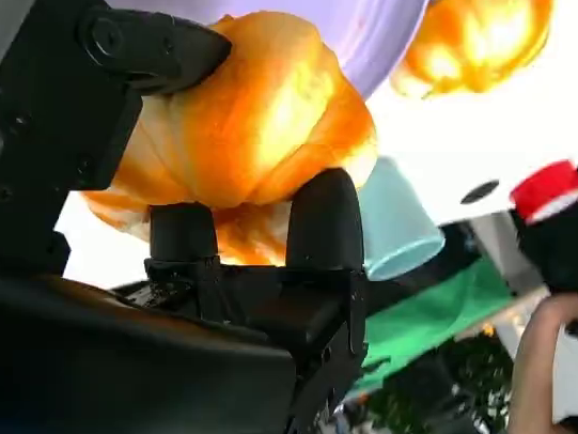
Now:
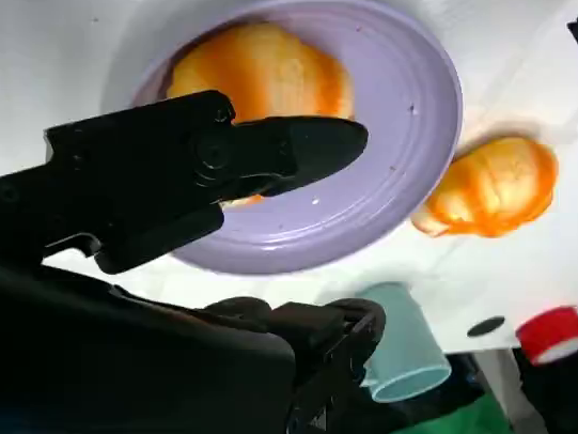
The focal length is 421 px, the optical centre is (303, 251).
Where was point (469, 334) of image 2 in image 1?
[463, 201]
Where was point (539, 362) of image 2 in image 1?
[534, 220]
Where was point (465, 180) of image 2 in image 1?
[447, 26]
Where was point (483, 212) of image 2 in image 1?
[470, 64]
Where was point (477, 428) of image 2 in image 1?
[474, 288]
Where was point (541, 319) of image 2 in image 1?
[535, 176]
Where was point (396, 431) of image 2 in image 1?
[399, 301]
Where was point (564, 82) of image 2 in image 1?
out of view
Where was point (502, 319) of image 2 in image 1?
[497, 182]
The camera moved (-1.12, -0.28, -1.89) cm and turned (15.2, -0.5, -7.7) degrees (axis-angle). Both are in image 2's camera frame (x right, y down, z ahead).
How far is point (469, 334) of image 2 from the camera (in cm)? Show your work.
Match in image 1: (463, 201)
Lens distortion: small
Corrected for the turn = (463, 201) rotated by (-15.2, 0.5, 7.7) degrees = (467, 336)
Parallax in x = 467 - 469 = -2 px, too small to triangulate
Estimated depth: about 59.4 cm
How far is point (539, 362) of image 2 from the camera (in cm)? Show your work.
Match in image 1: (534, 220)
Lens distortion: small
Corrected for the turn = (534, 220) rotated by (-15.2, 0.5, 7.7) degrees = (539, 365)
Parallax in y = 365 - 362 = 3 px, too small to triangulate
Estimated depth: about 63.3 cm
